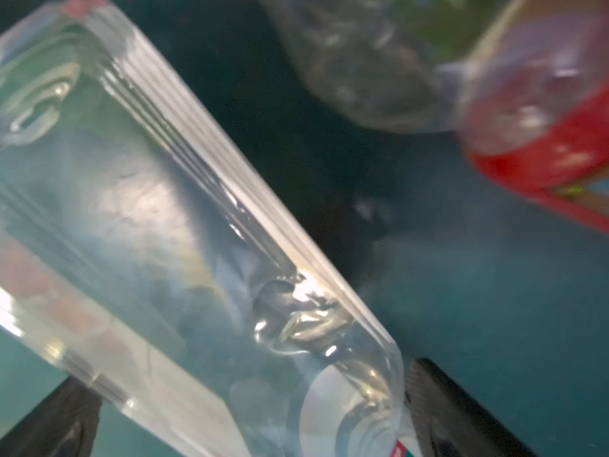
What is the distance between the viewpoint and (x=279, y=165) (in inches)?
4.64

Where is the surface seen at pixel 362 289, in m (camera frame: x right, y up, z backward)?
(0.022, -0.022, -0.142)

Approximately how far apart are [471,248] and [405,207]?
29 millimetres

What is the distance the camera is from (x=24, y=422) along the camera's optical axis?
65 mm

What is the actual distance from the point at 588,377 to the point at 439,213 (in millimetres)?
94

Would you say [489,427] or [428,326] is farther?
[428,326]

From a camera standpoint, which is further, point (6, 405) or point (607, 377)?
point (6, 405)

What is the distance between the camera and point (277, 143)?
0.375ft

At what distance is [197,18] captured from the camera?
95mm

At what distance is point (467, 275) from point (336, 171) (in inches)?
2.49

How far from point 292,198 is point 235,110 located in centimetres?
3.7

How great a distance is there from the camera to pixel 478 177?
0.394 feet

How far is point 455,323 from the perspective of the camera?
149 mm

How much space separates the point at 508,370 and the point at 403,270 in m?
0.06

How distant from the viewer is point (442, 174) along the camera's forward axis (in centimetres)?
12.0

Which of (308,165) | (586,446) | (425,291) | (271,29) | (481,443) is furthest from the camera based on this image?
(586,446)

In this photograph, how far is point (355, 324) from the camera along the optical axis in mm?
127

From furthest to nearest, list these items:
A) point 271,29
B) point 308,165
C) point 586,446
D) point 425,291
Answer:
point 586,446 > point 425,291 > point 308,165 > point 271,29

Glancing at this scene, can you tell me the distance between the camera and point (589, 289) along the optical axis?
139mm

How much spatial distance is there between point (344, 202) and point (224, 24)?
0.07 meters

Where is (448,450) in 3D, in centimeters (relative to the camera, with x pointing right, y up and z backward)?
(3.4, -5.0, -9.3)

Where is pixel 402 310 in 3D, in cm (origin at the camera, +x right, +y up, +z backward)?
(3.8, -3.0, -14.7)

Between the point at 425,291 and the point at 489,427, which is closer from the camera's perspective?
the point at 489,427
